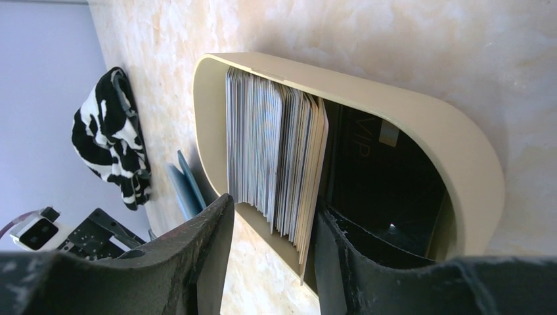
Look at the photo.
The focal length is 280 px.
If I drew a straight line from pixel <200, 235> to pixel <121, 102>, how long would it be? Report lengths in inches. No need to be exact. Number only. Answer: 23
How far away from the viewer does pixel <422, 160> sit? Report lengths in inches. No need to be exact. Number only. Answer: 4
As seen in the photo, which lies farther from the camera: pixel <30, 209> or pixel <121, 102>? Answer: pixel <30, 209>
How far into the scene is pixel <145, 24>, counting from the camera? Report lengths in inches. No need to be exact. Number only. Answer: 16
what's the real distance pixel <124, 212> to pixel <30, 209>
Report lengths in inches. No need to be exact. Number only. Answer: 9
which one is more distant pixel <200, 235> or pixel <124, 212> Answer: pixel <124, 212>
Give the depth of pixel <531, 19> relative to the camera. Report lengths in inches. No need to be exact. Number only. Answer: 3
